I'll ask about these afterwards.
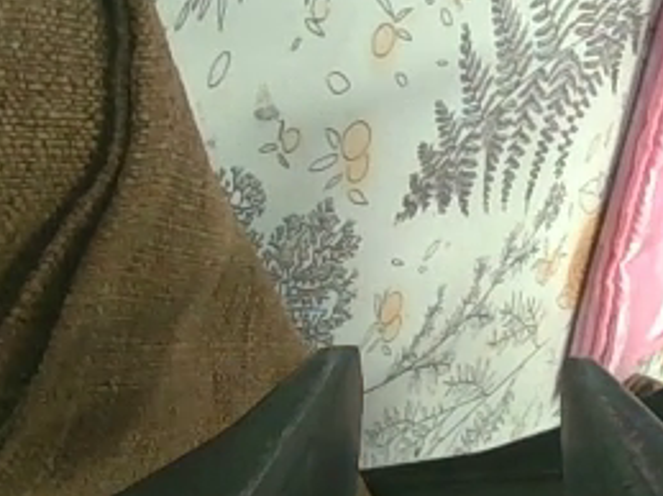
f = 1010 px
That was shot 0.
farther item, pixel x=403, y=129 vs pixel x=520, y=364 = pixel x=520, y=364
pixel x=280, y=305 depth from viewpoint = 18.8 centimeters
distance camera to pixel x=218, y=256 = 15.9 centimeters
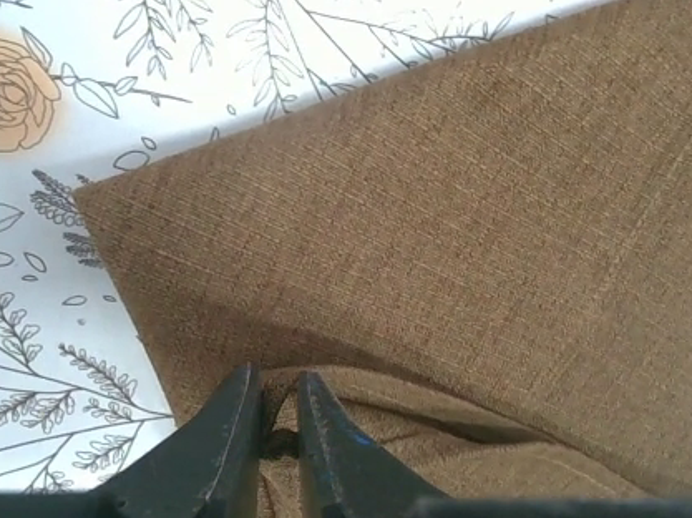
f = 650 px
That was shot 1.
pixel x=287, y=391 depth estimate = 17.5 centimeters
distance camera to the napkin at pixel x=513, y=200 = 19.7 centimeters
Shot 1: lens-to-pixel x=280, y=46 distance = 16.7 centimeters
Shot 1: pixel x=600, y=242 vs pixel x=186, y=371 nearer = pixel x=186, y=371
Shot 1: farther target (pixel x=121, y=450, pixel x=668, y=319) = pixel x=668, y=319
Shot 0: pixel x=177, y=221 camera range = 14.2 centimeters
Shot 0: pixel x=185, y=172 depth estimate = 14.0 centimeters
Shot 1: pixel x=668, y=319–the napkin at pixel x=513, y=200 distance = 8.2 centimeters
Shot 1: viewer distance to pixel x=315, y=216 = 17.2 centimeters
